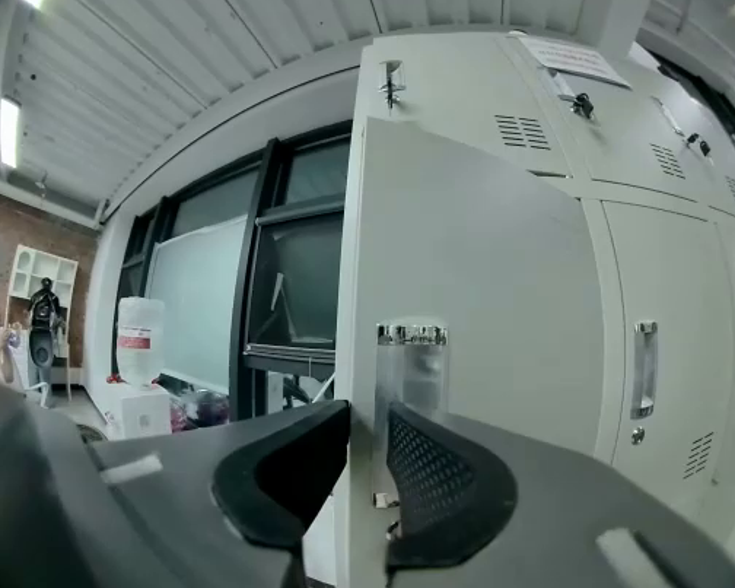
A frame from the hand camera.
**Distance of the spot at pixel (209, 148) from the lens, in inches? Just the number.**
55.8

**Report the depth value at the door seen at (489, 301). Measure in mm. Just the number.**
127

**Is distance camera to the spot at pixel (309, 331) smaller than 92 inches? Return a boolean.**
true

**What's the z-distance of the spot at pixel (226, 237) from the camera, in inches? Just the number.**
57.9

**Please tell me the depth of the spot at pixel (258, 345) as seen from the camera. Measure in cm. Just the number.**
110.6

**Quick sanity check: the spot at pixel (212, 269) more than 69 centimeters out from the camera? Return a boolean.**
true

